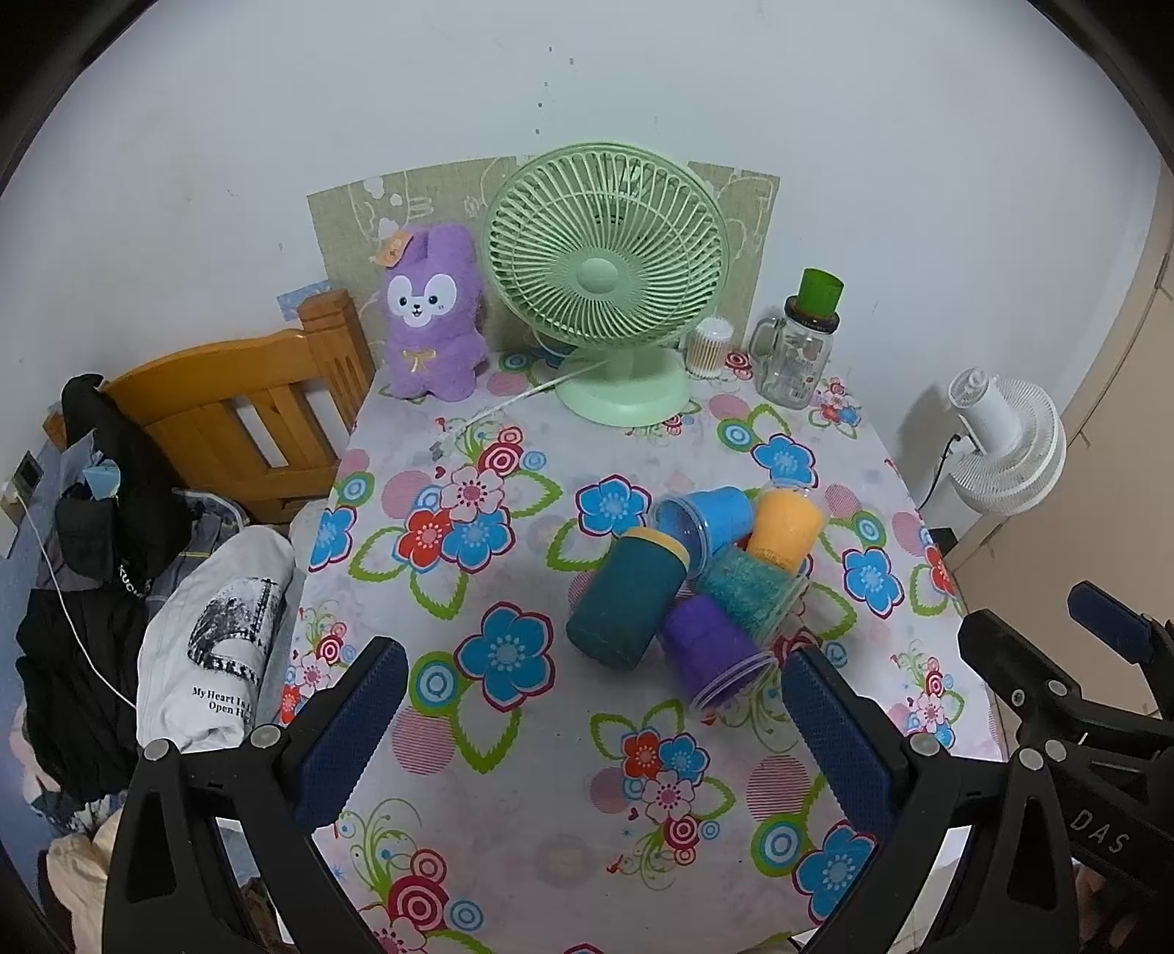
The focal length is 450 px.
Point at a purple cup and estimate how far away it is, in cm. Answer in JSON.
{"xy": [716, 650], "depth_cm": 31.2}
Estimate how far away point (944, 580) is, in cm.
40.6
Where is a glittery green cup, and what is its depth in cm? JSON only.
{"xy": [753, 588], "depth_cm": 34.1}
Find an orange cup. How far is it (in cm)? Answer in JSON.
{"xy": [786, 529], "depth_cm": 38.0}
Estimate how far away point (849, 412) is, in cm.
57.2
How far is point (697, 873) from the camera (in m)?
0.255
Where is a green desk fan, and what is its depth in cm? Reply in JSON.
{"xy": [610, 279], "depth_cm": 33.7}
